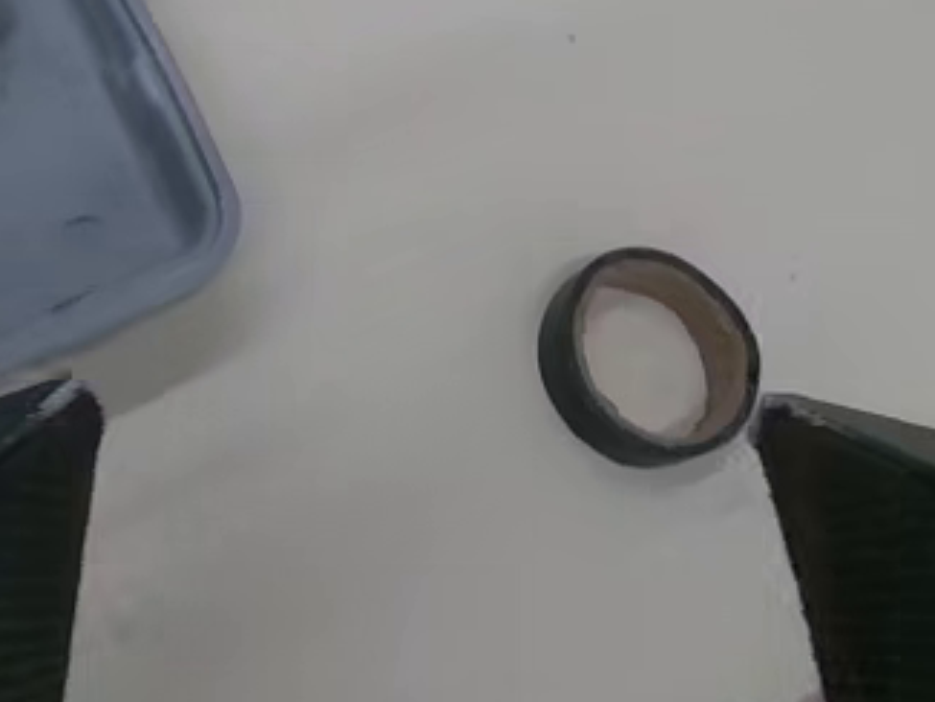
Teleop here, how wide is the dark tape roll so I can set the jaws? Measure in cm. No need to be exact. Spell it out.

four centimetres

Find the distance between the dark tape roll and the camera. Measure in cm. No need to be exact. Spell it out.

twenty-three centimetres

